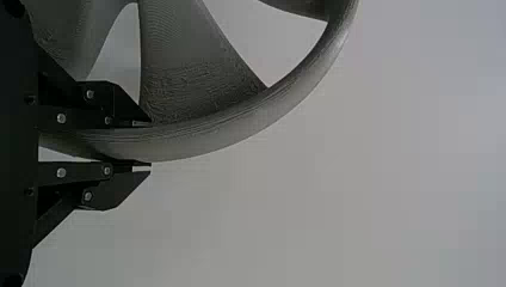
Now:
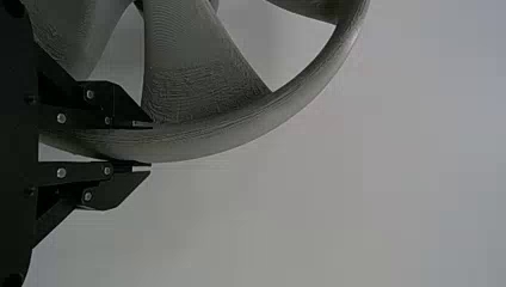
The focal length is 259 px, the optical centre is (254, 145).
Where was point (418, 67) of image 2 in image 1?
[356, 98]
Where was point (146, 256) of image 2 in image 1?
[148, 240]
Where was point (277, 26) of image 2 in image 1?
[249, 65]
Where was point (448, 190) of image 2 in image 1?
[373, 192]
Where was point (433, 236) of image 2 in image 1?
[360, 225]
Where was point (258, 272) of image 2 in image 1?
[231, 251]
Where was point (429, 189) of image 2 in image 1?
[359, 191]
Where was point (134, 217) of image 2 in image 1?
[139, 211]
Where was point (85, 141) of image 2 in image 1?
on the gripper
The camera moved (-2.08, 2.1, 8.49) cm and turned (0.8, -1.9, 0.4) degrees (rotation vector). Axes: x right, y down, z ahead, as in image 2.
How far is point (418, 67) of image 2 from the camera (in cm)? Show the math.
Match in image 1: (356, 98)
Lens distortion: small
With the camera's turn undone = (356, 98) rotated by (-0.8, 1.9, -0.4) degrees = (365, 100)
Parallax in x = 365 − 418 = -53 px
Pixels from centre = 365 − 254 = 111 px
Depth = (focal length × move right − pixels from centre × move ahead) / parallax = (259 × (-2.08) − 111 × 8.49) / (-53) = (-538.72 − 942.39) / (-53) = -1481.11 / (-53) = 27.9 cm
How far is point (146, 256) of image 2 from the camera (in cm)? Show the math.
Match in image 1: (148, 240)
Lens distortion: small
With the camera's turn undone = (148, 240) rotated by (-0.8, 1.9, -0.4) degrees = (158, 244)
Parallax in x = 158 − 146 = 12 px
Pixels from centre = 158 − 254 = -96 px
Depth = (focal length × move right − pixels from centre × move ahead) / parallax = (259 × (-2.08) − (-96) × 8.49) / 12 = (-538.72 − (-815.04)) / 12 = 276.32 / 12 = 23.0 cm
